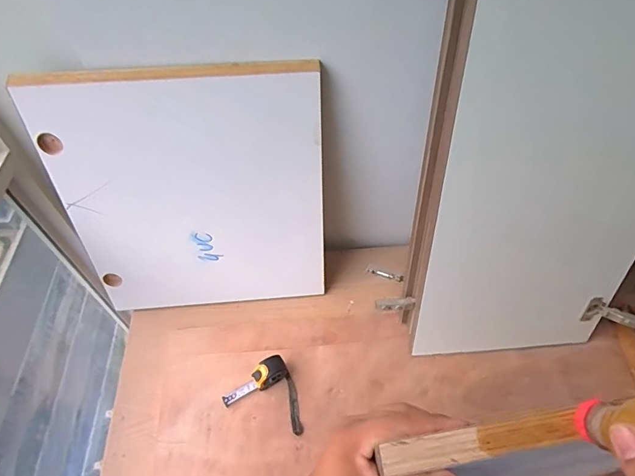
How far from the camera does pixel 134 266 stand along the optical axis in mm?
799

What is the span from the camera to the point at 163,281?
32.60 inches

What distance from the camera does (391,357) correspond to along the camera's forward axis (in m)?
0.790

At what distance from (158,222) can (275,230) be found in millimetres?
209

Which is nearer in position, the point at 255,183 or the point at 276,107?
the point at 276,107

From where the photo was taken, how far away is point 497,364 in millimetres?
785

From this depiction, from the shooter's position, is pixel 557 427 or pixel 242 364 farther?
pixel 242 364

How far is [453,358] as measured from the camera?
78.3 centimetres

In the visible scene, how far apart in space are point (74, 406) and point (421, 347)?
796mm

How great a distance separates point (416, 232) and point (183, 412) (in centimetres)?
51.0

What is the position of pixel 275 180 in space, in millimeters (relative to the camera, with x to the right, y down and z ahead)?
(-71, -96, 695)

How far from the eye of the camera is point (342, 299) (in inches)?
34.33

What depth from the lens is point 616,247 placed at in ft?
2.144

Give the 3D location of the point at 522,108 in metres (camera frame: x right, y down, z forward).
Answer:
(0.254, -0.161, 0.516)

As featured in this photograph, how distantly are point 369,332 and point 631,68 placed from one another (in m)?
0.578

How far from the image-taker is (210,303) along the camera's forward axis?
34.05 inches

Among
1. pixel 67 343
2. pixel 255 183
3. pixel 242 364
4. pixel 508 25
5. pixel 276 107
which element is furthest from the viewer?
pixel 67 343

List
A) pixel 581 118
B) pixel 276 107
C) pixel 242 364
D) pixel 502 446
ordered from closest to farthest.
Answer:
pixel 502 446 → pixel 581 118 → pixel 276 107 → pixel 242 364

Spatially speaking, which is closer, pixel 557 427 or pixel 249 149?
pixel 557 427

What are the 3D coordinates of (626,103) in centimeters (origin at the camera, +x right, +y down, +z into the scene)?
(38.5, -16.8, 51.9)

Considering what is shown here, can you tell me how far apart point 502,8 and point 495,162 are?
18.4cm

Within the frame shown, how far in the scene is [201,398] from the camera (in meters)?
0.744

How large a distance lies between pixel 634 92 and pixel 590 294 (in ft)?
1.155
